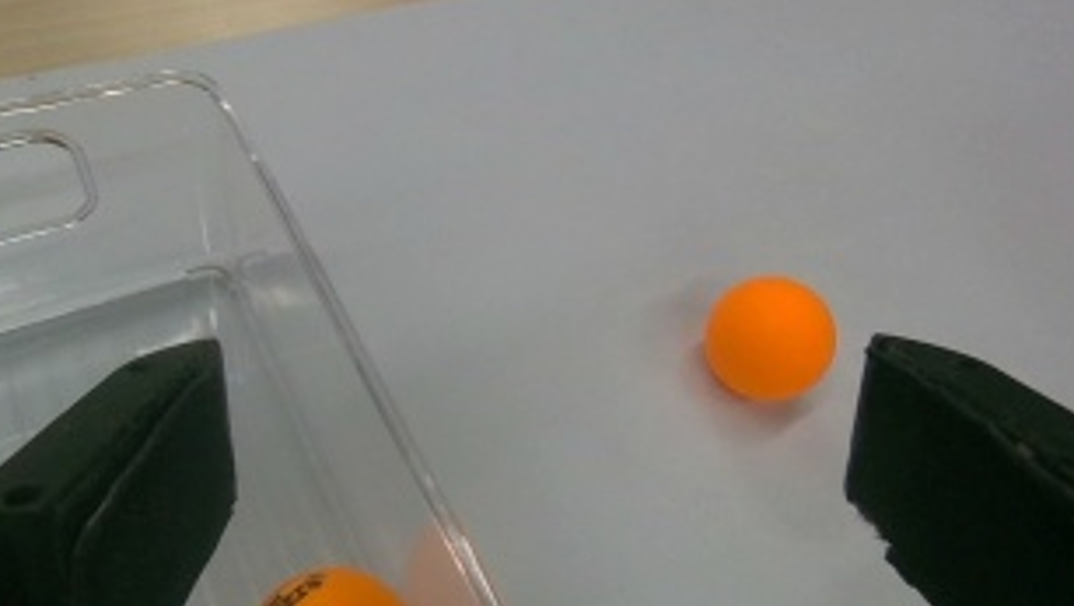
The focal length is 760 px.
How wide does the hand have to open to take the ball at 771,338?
3.9 cm
